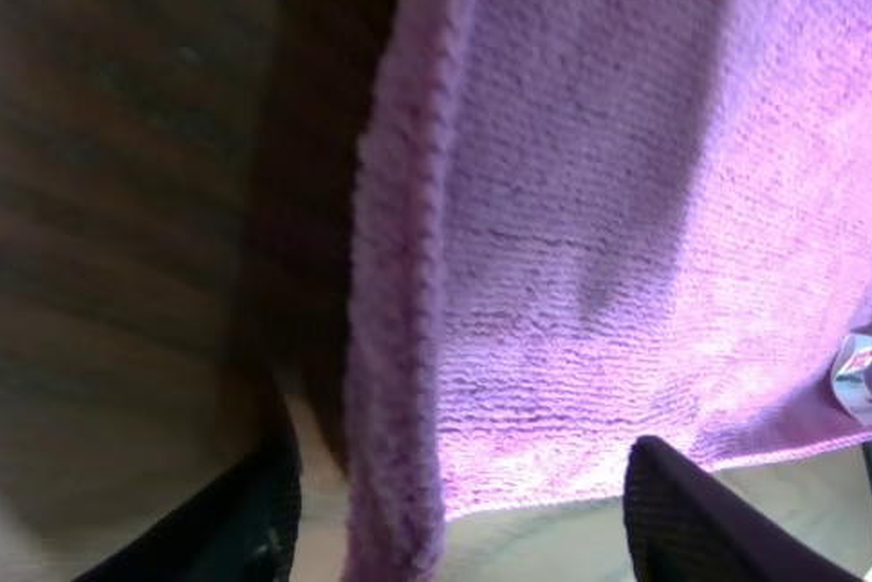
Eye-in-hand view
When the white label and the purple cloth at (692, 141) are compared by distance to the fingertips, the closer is the purple cloth.
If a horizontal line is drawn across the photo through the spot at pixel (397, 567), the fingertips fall above it.
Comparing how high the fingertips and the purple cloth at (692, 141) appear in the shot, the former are lower.
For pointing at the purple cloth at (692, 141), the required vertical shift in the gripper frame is up.
